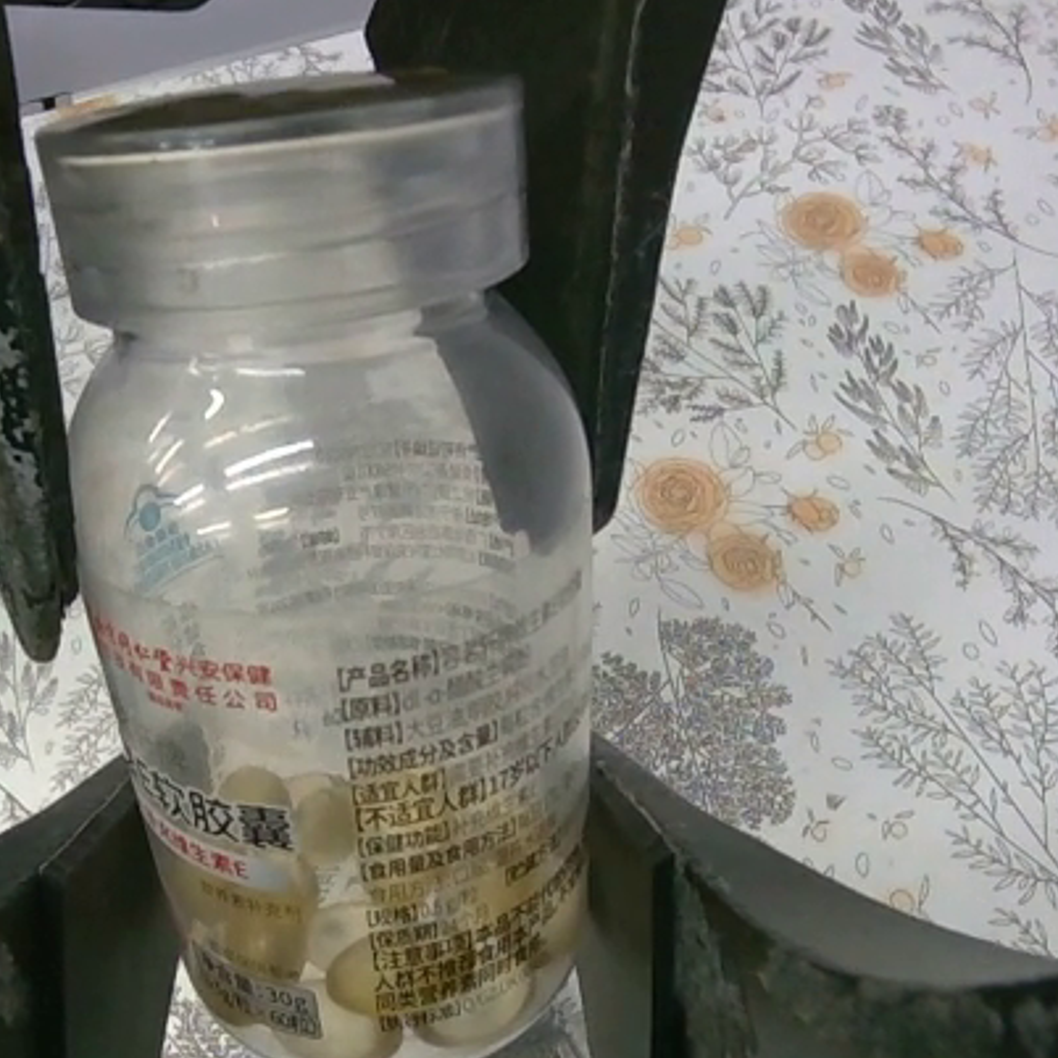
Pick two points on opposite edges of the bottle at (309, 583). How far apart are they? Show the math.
Real span ~ 4.5 cm
Edges: (88, 605), (589, 556)
Span in the image = sqrt((589 - 88)**2 + (605 - 556)**2) = 503 px
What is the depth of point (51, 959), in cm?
8.6
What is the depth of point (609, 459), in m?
0.109
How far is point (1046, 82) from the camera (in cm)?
54.1
